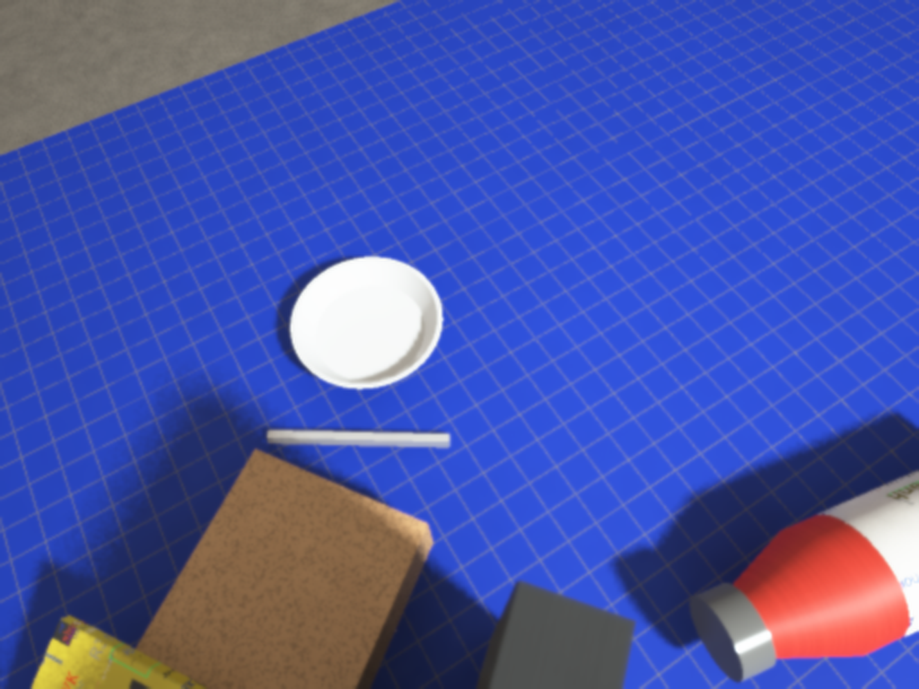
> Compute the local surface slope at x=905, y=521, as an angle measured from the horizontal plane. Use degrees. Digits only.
25
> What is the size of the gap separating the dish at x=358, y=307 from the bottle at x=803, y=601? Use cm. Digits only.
14
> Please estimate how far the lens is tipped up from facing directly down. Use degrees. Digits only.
28
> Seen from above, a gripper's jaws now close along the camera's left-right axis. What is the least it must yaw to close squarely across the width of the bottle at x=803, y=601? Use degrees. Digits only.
71
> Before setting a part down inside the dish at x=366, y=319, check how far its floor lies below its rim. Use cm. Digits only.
1
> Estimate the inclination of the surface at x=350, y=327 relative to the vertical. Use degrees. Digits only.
90
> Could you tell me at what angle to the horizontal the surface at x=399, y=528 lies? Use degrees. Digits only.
0
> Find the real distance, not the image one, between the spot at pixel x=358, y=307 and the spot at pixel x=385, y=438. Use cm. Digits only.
7
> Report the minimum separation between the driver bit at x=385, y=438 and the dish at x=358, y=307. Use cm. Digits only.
2
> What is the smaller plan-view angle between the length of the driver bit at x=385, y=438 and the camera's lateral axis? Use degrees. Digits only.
2
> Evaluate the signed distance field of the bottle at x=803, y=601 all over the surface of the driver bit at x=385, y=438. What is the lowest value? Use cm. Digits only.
11
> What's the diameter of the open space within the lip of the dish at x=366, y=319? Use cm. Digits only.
7
